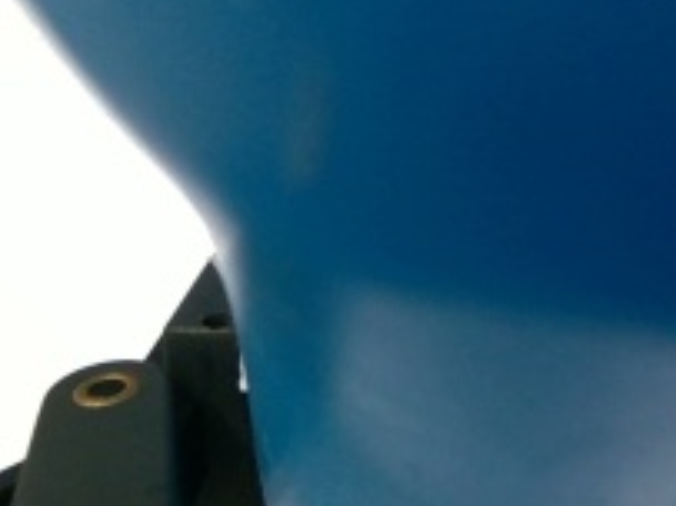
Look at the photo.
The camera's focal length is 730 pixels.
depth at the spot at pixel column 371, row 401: 6.3 cm.
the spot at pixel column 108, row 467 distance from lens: 6.4 cm.
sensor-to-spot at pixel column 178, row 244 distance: 22.7 cm.
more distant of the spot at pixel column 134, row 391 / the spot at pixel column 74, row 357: The spot at pixel column 74, row 357.
